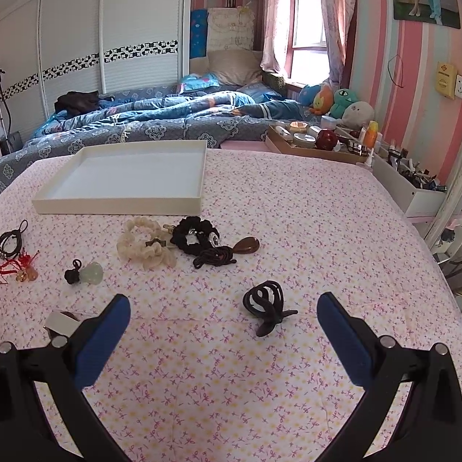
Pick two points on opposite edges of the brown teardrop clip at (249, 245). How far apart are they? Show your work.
True size ≈ 3.3 cm
Opposite edges: (235, 245), (259, 245)
Size in pixels = 259 - 235 = 24 px
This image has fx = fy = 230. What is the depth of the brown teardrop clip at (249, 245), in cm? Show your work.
Depth = focal length * true size / size in pixels = 230 * 3.3 / 24 = 31.6 cm
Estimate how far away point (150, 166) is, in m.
0.46
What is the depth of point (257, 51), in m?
2.00
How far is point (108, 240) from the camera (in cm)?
29.7
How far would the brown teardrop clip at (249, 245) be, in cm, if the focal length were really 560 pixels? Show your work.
Depth = focal length * true size / size in pixels = 560 * 3.3 / 24 = 77.0 cm
